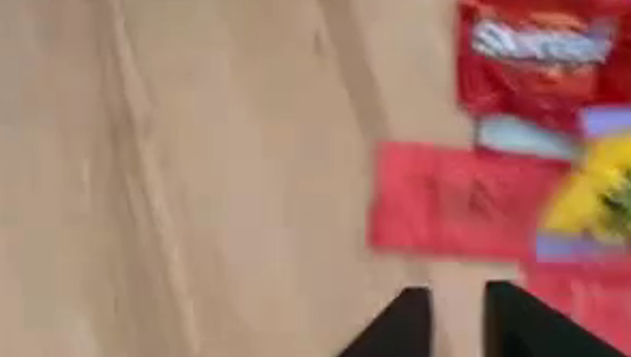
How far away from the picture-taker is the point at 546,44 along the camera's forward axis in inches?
11.36

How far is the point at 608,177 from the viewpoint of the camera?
259 millimetres

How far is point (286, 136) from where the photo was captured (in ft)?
1.026

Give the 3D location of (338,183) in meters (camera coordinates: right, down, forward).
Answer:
(0.011, 0.002, 0.304)

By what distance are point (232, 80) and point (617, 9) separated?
0.560 feet

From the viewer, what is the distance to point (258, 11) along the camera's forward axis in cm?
33.1

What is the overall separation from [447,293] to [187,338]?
0.109 m

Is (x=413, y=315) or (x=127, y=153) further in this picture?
(x=127, y=153)

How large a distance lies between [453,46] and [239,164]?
11.0 centimetres

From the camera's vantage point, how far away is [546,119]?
11.37 inches

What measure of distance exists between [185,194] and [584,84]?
17.6 centimetres

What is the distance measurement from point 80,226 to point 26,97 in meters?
0.067

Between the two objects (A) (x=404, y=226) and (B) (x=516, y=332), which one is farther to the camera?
(A) (x=404, y=226)

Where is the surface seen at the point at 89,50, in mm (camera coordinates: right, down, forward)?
(-102, -58, 335)

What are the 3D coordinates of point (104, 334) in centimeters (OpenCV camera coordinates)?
(-8.6, 6.5, 29.8)

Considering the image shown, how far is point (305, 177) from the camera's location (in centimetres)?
30.7

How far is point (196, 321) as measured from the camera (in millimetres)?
295

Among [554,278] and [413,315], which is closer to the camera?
[413,315]

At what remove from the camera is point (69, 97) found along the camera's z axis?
0.329 m

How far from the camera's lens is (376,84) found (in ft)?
1.032

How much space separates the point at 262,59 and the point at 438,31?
0.267 feet
